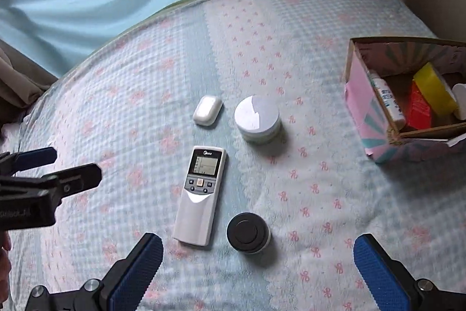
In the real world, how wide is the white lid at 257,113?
Approx. 6.8 cm.
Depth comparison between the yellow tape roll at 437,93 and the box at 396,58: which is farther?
The box.
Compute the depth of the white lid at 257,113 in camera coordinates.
Approx. 33.7 cm.
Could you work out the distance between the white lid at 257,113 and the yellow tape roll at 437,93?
Approx. 29.8 cm.
